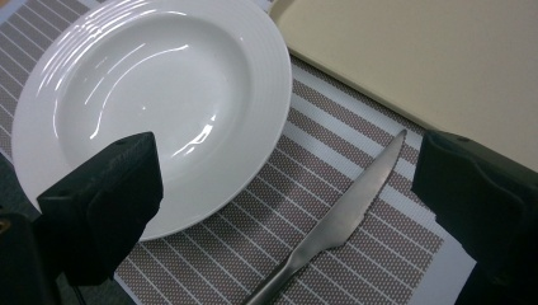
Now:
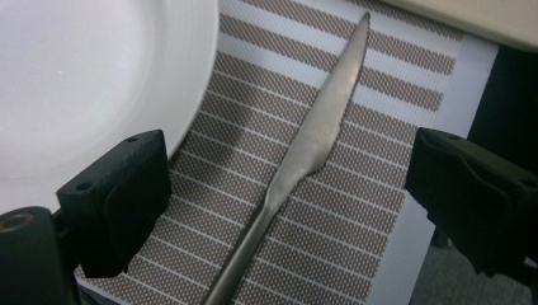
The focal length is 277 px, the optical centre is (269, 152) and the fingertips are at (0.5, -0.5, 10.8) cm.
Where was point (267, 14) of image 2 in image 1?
[324, 114]
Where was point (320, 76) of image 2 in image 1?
[356, 171]
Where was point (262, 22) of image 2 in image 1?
[319, 119]
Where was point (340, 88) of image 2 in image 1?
[371, 184]
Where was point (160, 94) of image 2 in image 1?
[231, 156]
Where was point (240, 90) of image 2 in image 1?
[289, 166]
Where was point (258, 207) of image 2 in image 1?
[280, 265]
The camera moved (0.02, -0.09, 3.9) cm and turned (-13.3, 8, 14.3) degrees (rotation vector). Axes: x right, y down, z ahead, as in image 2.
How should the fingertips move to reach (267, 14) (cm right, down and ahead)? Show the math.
Same point in image 1: (324, 114)
Lens distortion: small
Without the rotation = (324, 114) rotated by (13.3, -8, -14.3) degrees = (267, 38)
Disparity in y = 38 − 14 = 24 px
Pixels from centre = 38 − 152 = -114 px
Depth = (focal length × move down − pixels from centre × move ahead) / disparity = (277 × (-0.09) − (-114) × 3.9) / 24 = (-24.93 − (-444.6)) / 24 = 419.67 / 24 = 17.5 cm
Right of the camera = (x − centre x) × depth / focal length = (267 − 269) × 17.5 / 277 = -0.1 cm
Down from the camera = (y − centre y) × depth / focal length = (14 − 152) × 17.5 / 277 = -8.7 cm
From the fingertips = (right, down, depth) − fingertips = (-0.1, -8.7, 17.5) − (0.5, -0.5, 10.8) = (-0.6, -8.2, 6.7) cm
Between the fingers? no
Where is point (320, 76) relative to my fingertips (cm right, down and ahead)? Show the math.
Same point in image 1: (356, 171)
Lens distortion: small
Without the rotation = (356, 171) rotated by (13.3, -8, -14.3) degrees = (310, 90)
Disparity in y = 90 − 76 = 14 px
Pixels from centre = 90 − 152 = -62 px
Depth = (focal length × move down − pixels from centre × move ahead) / disparity = (277 × (-0.09) − (-62) × 3.9) / 14 = (-24.93 − (-241.8)) / 14 = 216.87 / 14 = 15.5 cm
Right of the camera = (x − centre x) × depth / focal length = (320 − 269) × 15.5 / 277 = 2.9 cm
Down from the camera = (y − centre y) × depth / focal length = (76 − 152) × 15.5 / 277 = -4.3 cm
From the fingertips = (right, down, depth) − fingertips = (2.9, -4.3, 15.5) − (0.5, -0.5, 10.8) = (2.4, -3.8, 4.7) cm
Between the fingers? no
